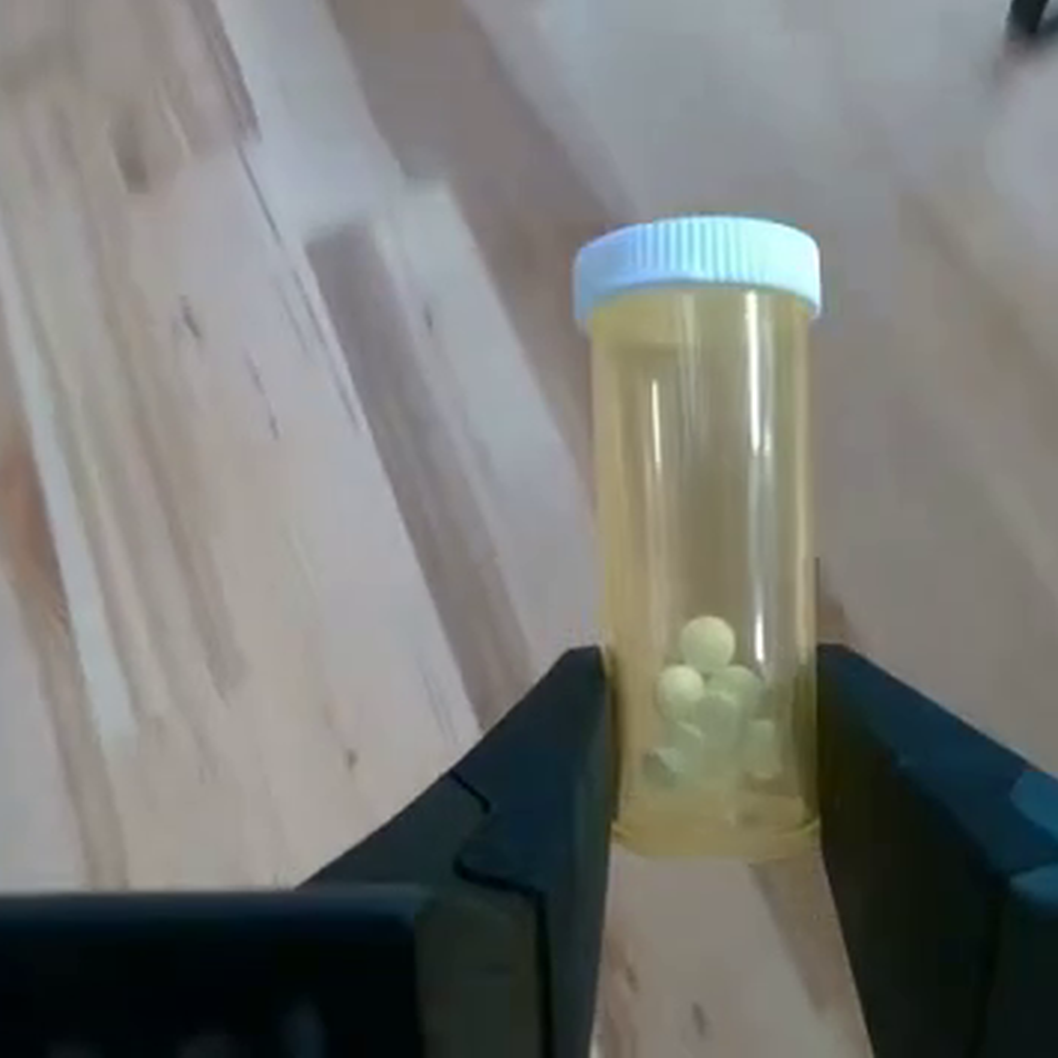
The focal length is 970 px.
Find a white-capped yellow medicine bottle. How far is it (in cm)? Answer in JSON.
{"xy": [695, 284], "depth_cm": 10.1}
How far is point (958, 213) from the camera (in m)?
0.250
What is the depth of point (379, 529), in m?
0.240
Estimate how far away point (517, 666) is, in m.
0.226
